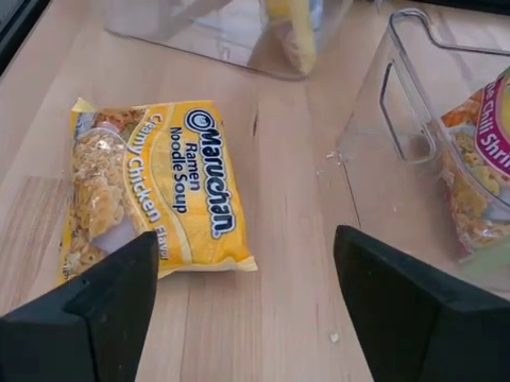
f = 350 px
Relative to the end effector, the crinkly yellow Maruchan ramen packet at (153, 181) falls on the left.
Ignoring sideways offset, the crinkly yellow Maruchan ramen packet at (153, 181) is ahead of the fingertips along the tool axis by 4.0 in.
